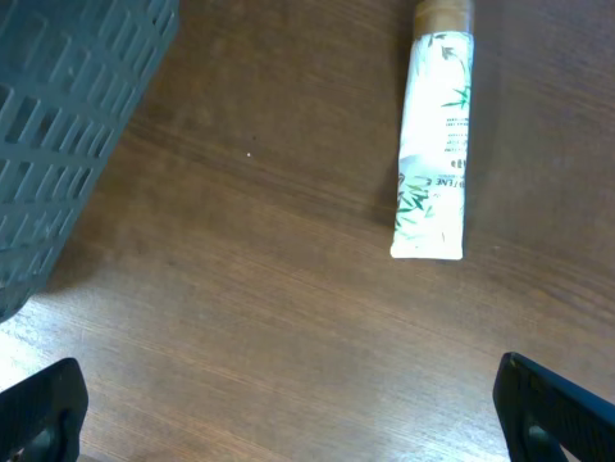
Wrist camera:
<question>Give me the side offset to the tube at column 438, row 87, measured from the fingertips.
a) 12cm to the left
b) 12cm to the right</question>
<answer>b</answer>
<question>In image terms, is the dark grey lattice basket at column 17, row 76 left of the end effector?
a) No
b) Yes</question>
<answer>b</answer>
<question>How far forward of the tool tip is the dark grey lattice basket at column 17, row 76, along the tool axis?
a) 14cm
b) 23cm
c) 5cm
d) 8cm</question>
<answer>a</answer>
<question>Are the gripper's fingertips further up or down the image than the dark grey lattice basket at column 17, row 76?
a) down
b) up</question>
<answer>a</answer>
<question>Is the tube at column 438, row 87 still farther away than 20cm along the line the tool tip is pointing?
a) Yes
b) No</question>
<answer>a</answer>
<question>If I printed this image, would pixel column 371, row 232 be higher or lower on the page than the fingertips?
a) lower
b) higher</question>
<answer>b</answer>
